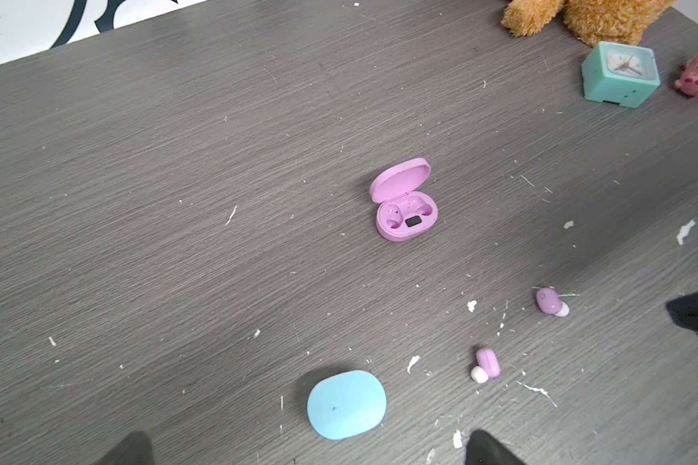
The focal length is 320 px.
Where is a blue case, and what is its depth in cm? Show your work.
Pixel: (345, 403)
Endpoints: (308, 417), (385, 392)
Apparent size = sqrt((385 - 308)^2 + (417 - 392)^2) = 81 px
Actual size: about 5.9 cm
Depth = focal length * actual size / apparent size = 320 * 5.9 / 81 = 23.3 cm
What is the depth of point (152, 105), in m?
0.39
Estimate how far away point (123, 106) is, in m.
0.39
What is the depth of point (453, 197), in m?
0.34
